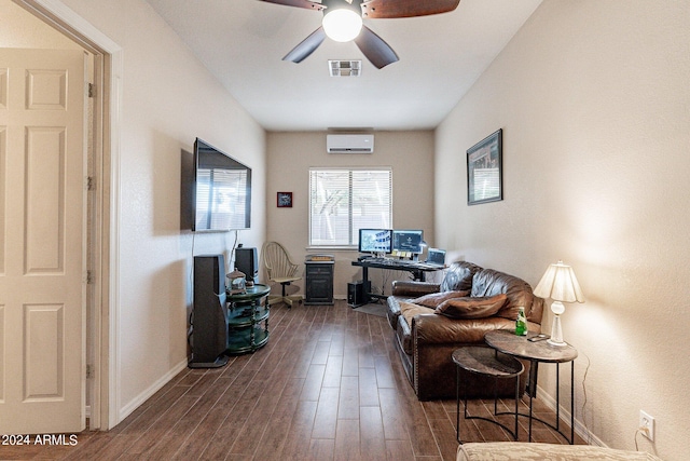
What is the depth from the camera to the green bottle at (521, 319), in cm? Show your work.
Edge pixels: (522, 307), (520, 336)
Actual size parallel to the image plane: about 19.0 cm
Size in pixels = sqrt((522 - 520)^2 + (336 - 307)^2) = 29 px
Focal length: about 310 px
Depth = focal length * actual size / size in pixels = 310 * 19.0 / 29 = 203.1 cm
